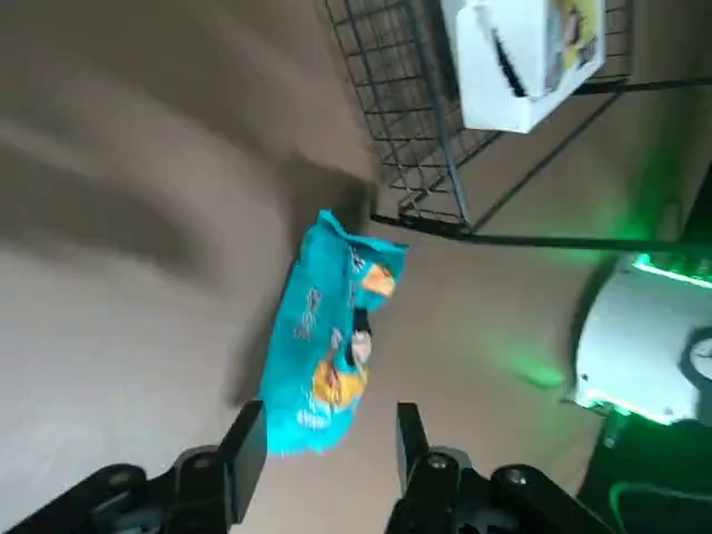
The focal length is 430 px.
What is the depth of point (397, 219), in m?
0.230
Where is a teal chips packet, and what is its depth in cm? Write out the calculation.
Location: (327, 334)
Opposite edges: (287, 453), (357, 236)
Apparent size = sqrt((357 - 287)**2 + (453 - 236)**2) = 228 px
Physical size ~ 10.7 cm
Depth = focal length * physical size / apparent size = 430 * 10.7 / 228 = 20.2 cm
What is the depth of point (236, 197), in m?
0.187
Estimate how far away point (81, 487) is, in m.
0.098
